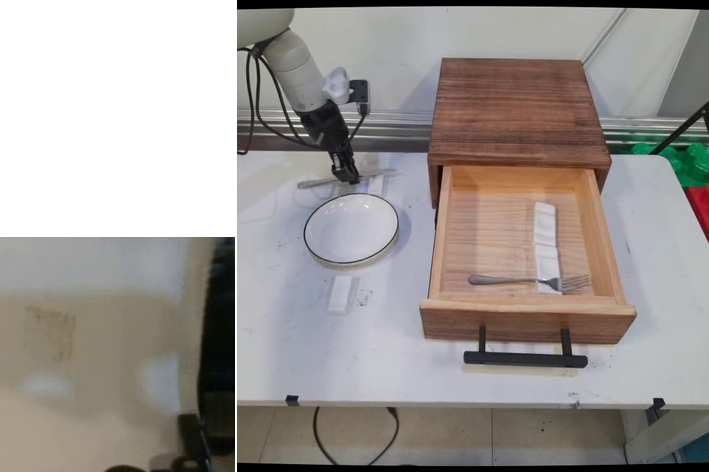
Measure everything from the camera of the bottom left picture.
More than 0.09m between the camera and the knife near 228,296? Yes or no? Yes.
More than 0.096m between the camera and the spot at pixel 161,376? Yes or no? Yes.
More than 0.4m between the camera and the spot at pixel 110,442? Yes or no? No.
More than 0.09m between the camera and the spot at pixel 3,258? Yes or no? Yes.
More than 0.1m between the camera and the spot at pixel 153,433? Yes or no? Yes.
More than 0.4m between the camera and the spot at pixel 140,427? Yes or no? No.
